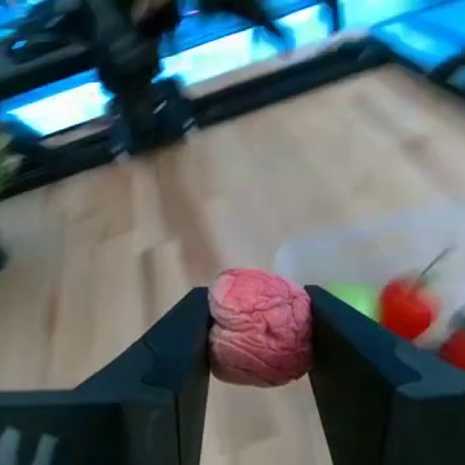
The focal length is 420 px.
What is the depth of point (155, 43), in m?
0.541
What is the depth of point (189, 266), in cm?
43.2
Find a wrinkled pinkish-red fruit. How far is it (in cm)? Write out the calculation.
Pixel: (260, 327)
Edges: (260, 270), (260, 386)
Size in the image = 386 − 270 = 116 px
True size ≈ 2.6 cm
Depth = focal length × true size / size in the image = 420 × 2.6 / 116 = 9.4 cm
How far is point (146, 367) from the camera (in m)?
0.064
